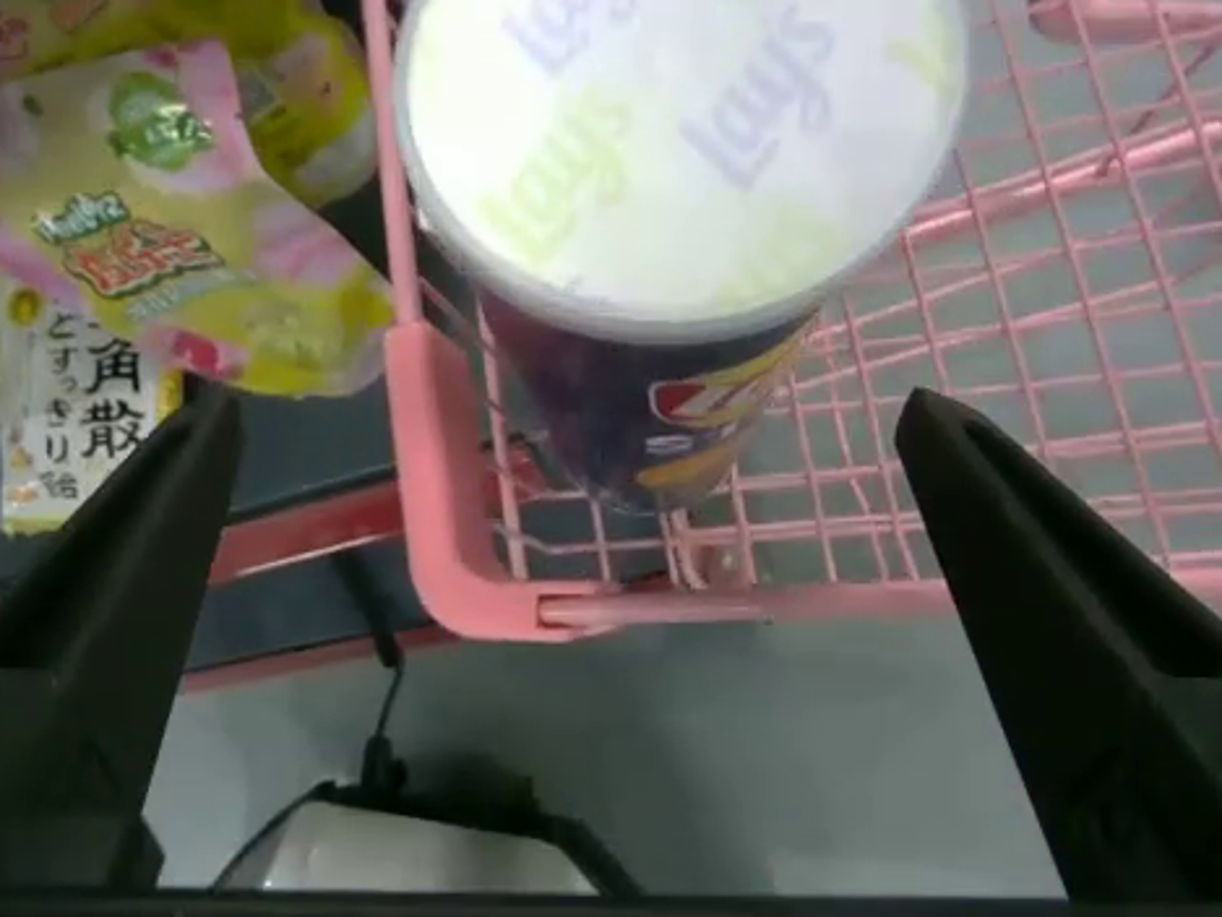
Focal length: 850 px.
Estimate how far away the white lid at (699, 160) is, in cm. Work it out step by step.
Physical size ≈ 6.0 cm
Opposite edges: (407, 160), (941, 160)
Apparent size = 941 - 407 = 534 px
Distance from the camera = focal length * physical size / apparent size = 850 * 6.0 / 534 = 9.6 cm
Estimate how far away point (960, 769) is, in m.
0.784
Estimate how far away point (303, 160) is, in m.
0.439
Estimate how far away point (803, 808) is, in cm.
82.7
